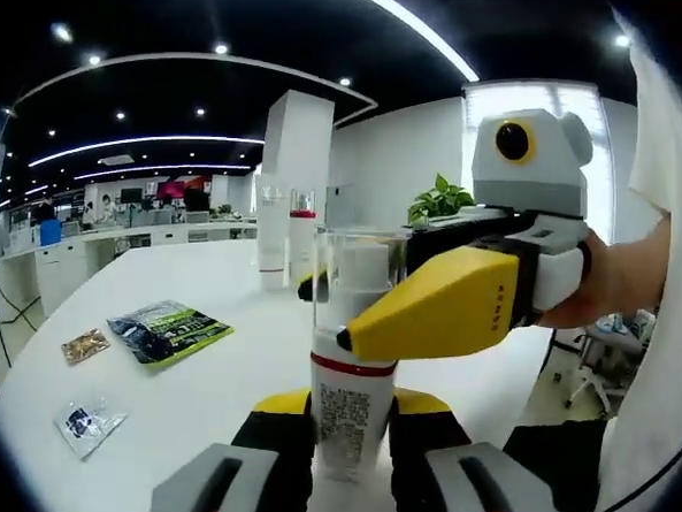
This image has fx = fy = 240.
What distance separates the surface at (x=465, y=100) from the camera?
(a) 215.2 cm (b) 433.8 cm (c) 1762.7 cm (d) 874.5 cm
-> a
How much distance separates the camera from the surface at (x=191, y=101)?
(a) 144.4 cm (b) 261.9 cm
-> b
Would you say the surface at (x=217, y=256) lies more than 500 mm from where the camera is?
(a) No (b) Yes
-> b
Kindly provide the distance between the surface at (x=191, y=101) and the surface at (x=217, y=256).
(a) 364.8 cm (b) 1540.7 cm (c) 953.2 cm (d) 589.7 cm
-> a
